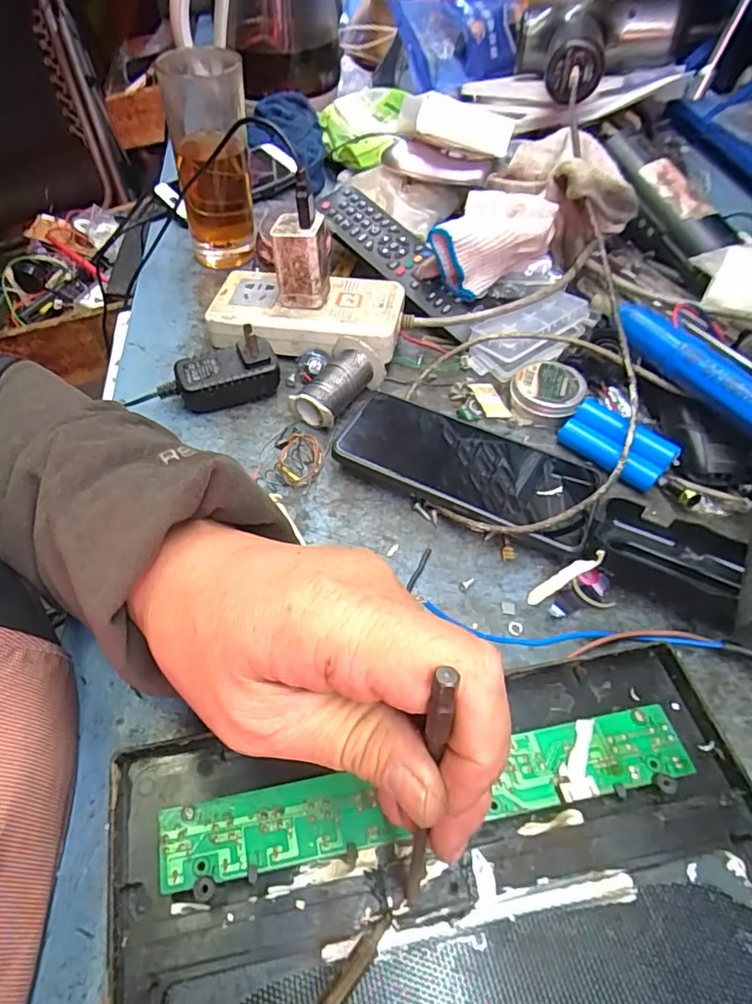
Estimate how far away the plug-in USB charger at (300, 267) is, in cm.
40.7
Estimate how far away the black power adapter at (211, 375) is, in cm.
40.4
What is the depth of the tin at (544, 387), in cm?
39.8
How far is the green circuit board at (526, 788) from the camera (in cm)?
24.6
